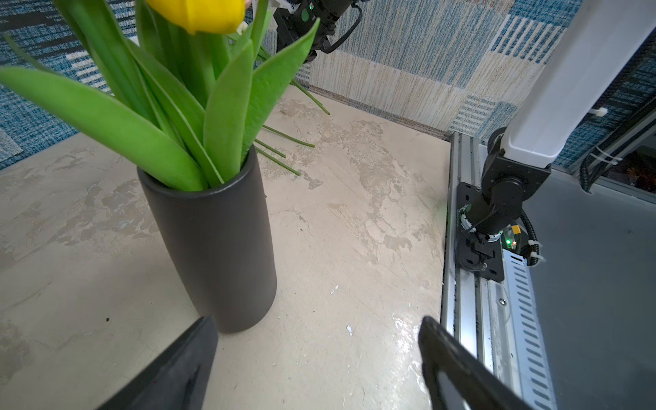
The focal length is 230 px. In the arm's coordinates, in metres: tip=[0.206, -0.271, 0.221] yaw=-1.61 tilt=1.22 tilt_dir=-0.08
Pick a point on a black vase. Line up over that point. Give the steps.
Black vase: at (213, 224)
Spot straight below the gripper: (295, 390)
Gap right in the image ≈ -0.059 m
Gap up in the image ≈ 0.059 m
Image right, in the arm's axes = (cos(yaw), sin(yaw)) = (cos(-1.61), sin(-1.61)) = (-0.039, -0.999)
Image up, in the arm's axes = (-sin(yaw), cos(yaw)) = (0.999, -0.039)
Move = gap right · image right + gap up · image up = -0.059 · (-0.039, -0.999) + 0.059 · (0.999, -0.039) = (0.061, 0.057) m
Target = tip + move = (0.206, -0.271) + (0.061, 0.057) = (0.267, -0.214) m
Distance to move = √(0.061² + 0.057²) = 0.083 m
Lined up to begin with (within 0.02 m)? 0.083 ≥ 0.02, so no
